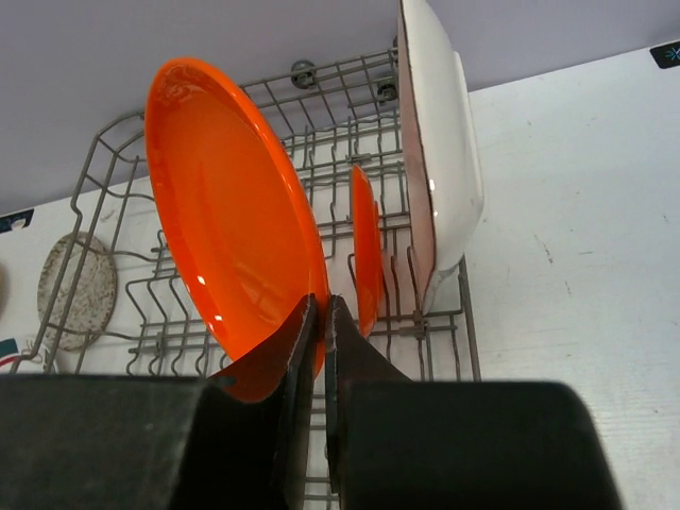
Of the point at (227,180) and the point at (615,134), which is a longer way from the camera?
point at (615,134)
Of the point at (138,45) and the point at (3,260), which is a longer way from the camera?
point at (3,260)
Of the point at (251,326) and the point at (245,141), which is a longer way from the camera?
point at (251,326)
